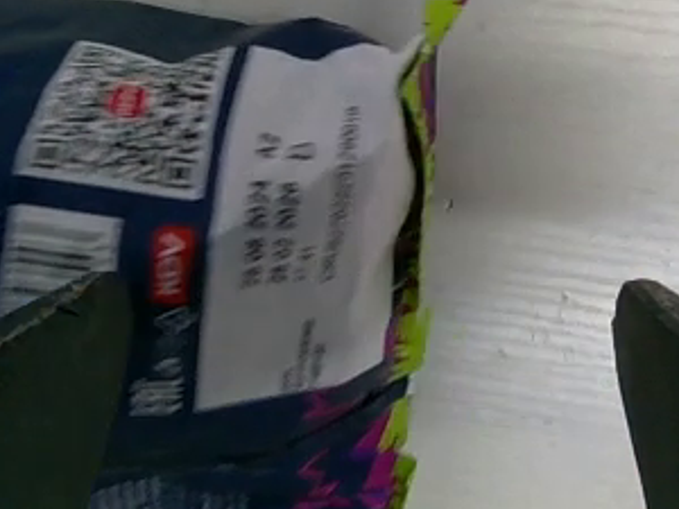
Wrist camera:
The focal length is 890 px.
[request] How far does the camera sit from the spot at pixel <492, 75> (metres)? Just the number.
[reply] 0.202
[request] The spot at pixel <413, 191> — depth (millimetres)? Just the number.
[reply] 171
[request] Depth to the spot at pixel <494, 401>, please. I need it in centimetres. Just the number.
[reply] 22.6
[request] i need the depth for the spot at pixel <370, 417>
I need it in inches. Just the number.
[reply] 8.0
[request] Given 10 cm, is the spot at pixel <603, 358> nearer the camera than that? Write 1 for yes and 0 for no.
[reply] 0
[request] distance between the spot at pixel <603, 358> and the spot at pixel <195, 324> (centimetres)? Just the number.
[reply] 10.8
